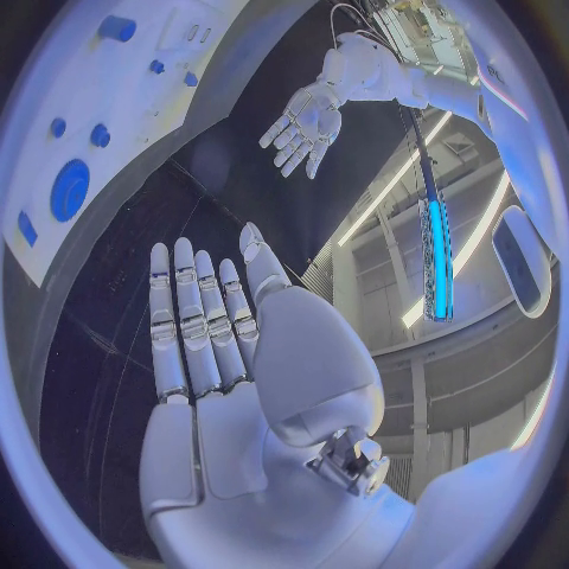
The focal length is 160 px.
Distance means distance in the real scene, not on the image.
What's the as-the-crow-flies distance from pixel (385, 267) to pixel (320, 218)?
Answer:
Best guess: 79.6 in.
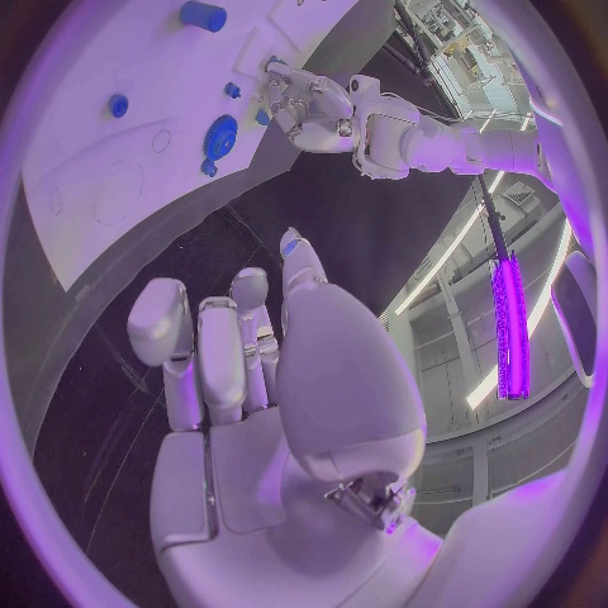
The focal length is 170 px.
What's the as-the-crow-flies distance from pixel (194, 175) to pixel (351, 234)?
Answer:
Best guess: 40.8 in.
